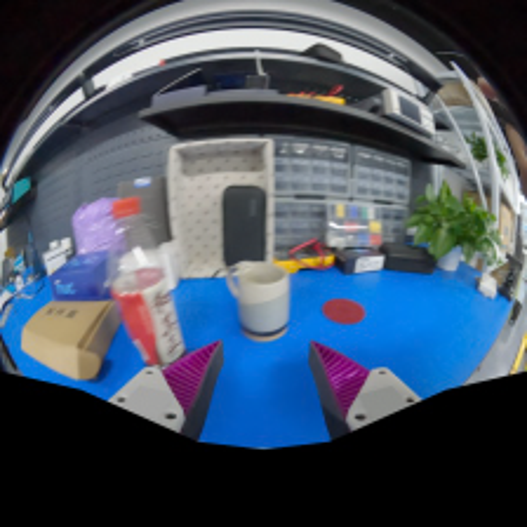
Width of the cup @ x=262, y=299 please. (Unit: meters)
Close to 0.077 meters.
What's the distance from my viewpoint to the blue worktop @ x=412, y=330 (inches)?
Estimated at 11.7 inches.
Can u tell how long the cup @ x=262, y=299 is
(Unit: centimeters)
I make the cup @ x=262, y=299 about 11.8 centimeters.
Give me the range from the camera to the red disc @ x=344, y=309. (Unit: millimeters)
I'd estimate 388 millimeters.
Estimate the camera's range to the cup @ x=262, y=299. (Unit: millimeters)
About 284 millimeters from the camera.
